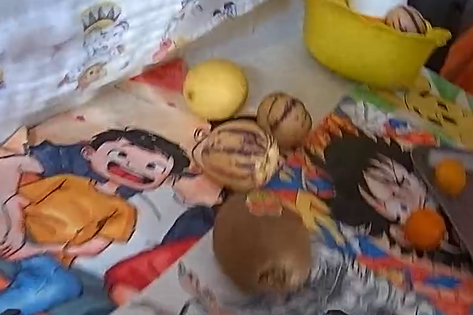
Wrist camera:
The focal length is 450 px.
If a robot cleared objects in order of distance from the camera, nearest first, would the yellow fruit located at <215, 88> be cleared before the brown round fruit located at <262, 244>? No
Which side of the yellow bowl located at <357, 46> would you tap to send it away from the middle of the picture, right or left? Left
